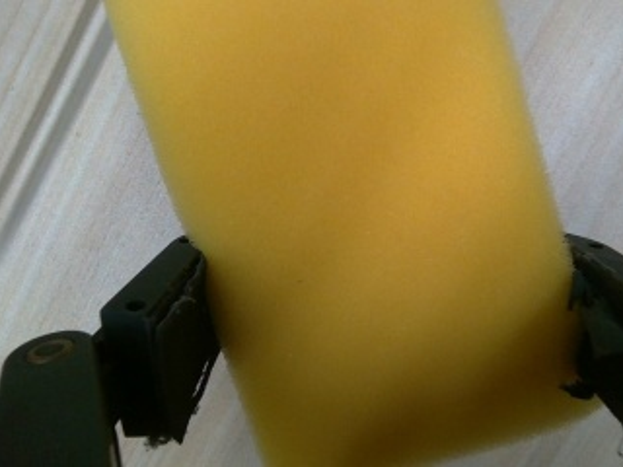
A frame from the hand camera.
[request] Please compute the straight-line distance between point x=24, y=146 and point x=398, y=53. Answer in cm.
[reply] Approximately 10.7 cm.
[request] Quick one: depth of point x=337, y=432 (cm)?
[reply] It's roughly 8.0 cm from the lens.
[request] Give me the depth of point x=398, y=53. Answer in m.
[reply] Maybe 0.077 m.
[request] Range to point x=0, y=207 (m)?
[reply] That's 0.126 m.
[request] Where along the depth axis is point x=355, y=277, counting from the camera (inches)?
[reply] Point x=355, y=277 sits about 3.1 in away.
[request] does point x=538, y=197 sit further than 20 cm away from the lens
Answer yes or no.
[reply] No
